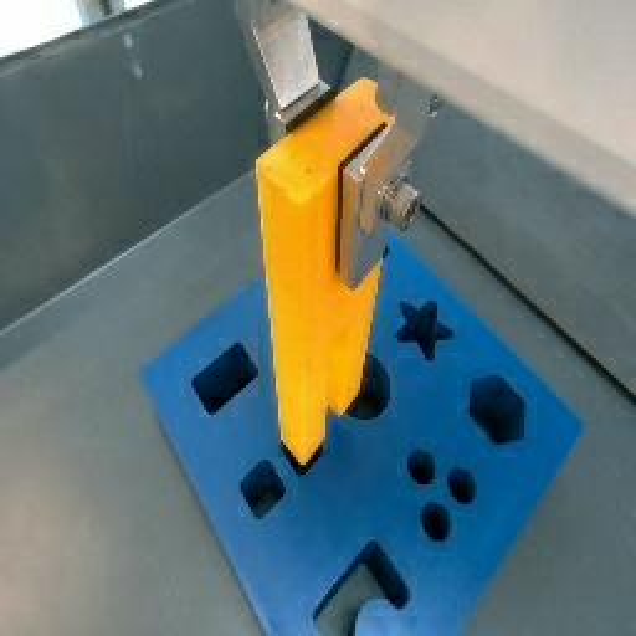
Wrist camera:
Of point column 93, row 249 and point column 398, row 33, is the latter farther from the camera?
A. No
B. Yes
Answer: A
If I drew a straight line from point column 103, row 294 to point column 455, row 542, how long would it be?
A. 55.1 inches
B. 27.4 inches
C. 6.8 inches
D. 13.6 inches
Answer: D
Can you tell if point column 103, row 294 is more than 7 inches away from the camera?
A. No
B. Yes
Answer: B
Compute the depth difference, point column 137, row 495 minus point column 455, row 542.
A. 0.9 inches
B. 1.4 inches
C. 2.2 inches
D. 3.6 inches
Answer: C
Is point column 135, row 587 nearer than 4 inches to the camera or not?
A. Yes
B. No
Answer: B
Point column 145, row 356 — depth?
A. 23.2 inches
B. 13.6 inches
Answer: B
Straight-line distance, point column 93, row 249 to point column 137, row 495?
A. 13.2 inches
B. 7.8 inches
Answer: B
